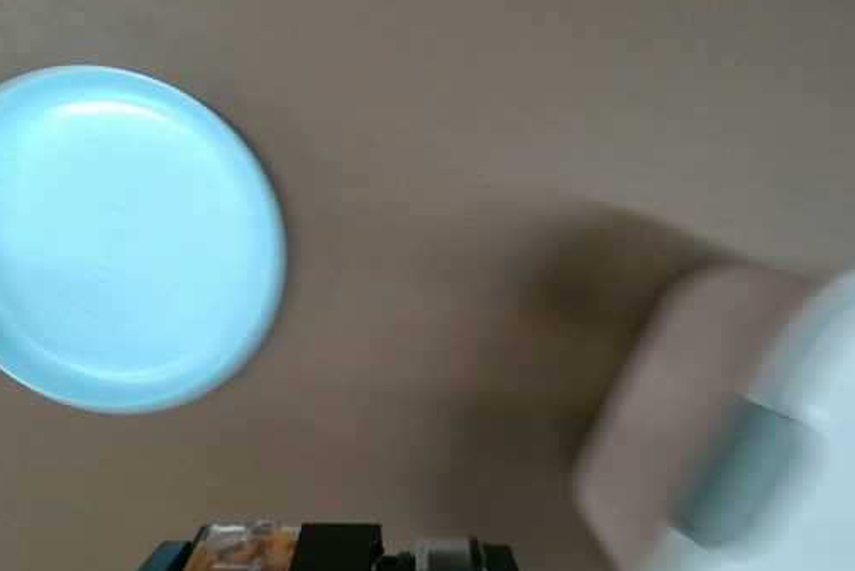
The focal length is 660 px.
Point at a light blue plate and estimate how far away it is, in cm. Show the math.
Location: (104, 226)
Opposite edges: (103, 68), (103, 410)
Size in the image = 410 - 68 = 342 px
Physical size ≈ 18.8 cm
Distance = focal length × physical size / size in the image = 660 × 18.8 / 342 = 36.3 cm
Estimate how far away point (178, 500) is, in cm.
42.2
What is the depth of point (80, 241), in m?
0.366
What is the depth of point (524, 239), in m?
0.397
